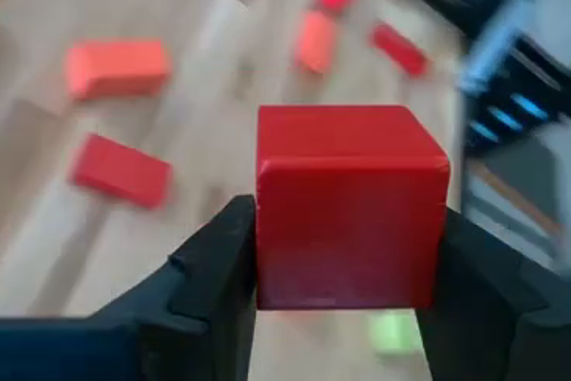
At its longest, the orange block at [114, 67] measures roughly 7.0 cm.
